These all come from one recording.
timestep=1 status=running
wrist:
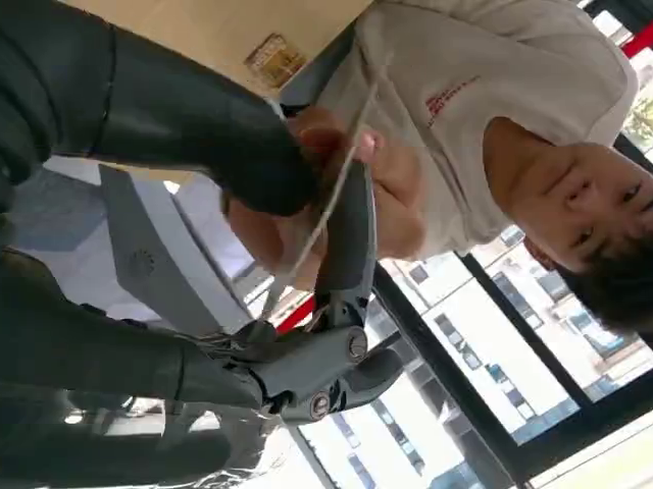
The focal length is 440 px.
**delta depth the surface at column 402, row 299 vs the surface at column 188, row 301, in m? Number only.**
2.03

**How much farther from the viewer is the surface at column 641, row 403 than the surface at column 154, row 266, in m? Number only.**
1.27

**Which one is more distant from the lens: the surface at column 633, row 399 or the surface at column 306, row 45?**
surface at column 633, row 399

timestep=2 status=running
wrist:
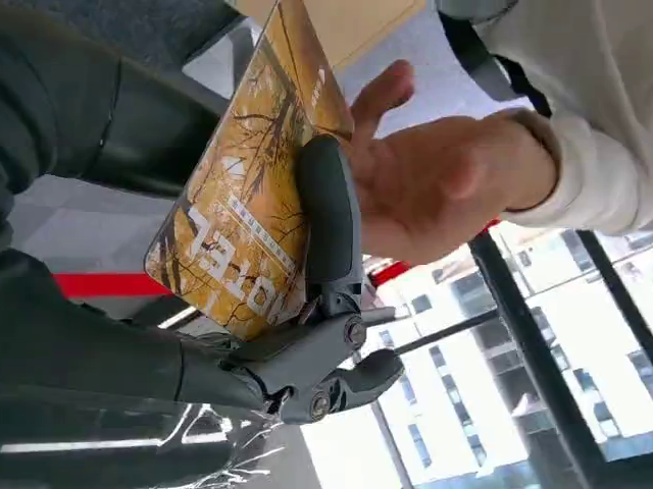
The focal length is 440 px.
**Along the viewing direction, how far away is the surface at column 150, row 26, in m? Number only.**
1.32

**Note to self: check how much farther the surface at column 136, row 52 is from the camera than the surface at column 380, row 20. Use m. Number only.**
0.86

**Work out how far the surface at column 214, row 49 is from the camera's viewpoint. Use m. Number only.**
1.42

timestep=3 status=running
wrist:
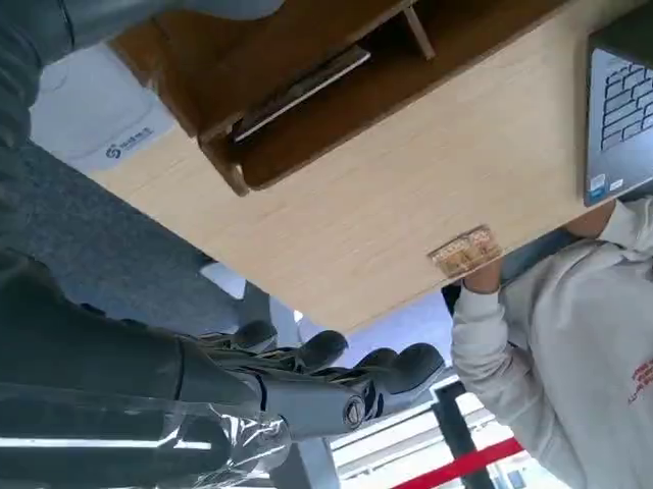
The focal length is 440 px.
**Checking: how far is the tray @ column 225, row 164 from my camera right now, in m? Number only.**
0.20

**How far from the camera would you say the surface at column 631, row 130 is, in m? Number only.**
0.44

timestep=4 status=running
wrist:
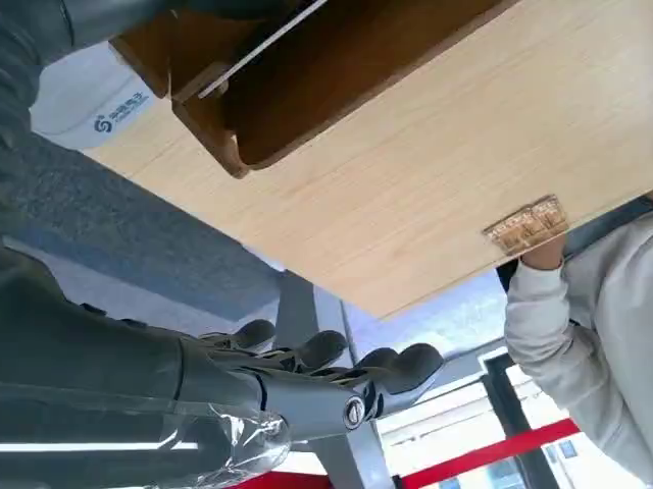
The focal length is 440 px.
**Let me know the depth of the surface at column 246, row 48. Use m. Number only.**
0.13

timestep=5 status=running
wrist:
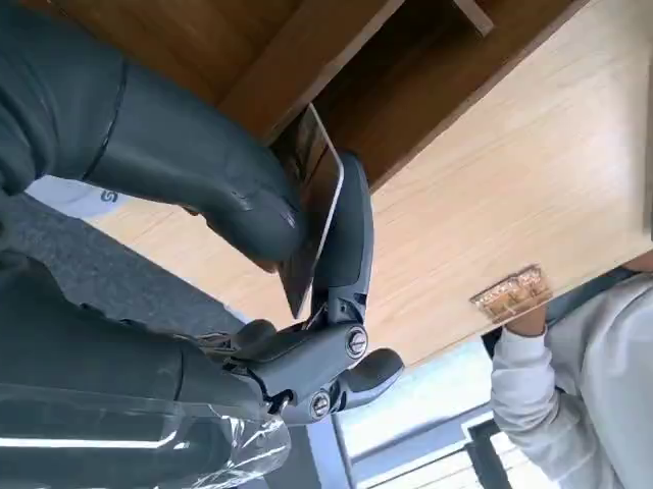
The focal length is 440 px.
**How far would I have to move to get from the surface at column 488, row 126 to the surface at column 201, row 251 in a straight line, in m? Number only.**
0.22

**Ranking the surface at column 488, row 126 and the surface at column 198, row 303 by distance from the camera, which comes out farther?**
surface at column 198, row 303

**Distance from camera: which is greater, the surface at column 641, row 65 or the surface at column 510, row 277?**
surface at column 510, row 277

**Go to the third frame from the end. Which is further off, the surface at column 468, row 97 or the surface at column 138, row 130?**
surface at column 468, row 97

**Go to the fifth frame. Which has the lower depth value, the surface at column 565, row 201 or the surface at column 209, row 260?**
surface at column 209, row 260

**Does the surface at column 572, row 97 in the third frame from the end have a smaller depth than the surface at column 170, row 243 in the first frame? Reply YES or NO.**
YES

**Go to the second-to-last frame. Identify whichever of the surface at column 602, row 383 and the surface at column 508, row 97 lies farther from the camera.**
surface at column 602, row 383

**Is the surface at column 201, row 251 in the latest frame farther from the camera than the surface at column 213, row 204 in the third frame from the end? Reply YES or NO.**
NO

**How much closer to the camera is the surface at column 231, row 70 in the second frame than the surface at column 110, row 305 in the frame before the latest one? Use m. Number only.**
0.26

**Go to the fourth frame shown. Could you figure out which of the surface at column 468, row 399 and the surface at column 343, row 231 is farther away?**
surface at column 468, row 399

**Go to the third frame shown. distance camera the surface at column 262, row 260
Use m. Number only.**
0.47

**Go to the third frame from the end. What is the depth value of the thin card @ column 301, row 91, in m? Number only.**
0.18

